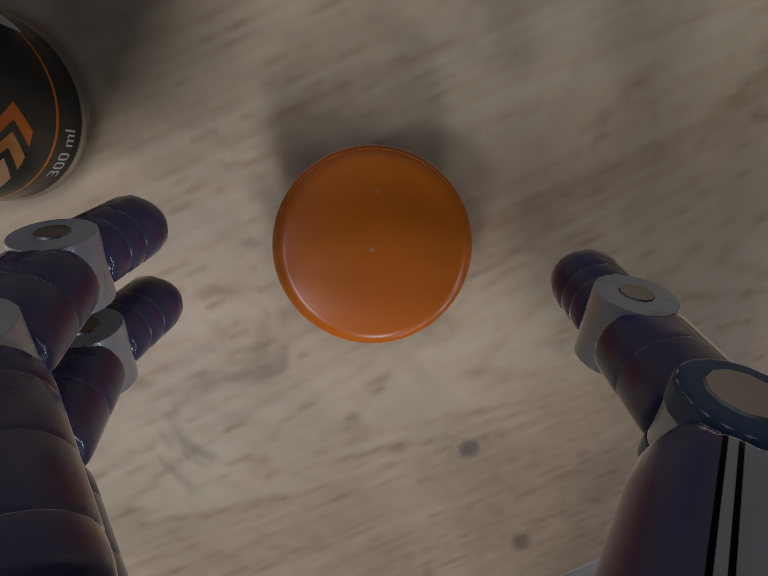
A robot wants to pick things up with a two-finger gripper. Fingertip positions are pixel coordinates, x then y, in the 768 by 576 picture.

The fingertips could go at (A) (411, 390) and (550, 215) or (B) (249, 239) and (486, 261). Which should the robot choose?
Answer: B

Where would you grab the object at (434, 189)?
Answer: [[259, 264], [481, 211]]

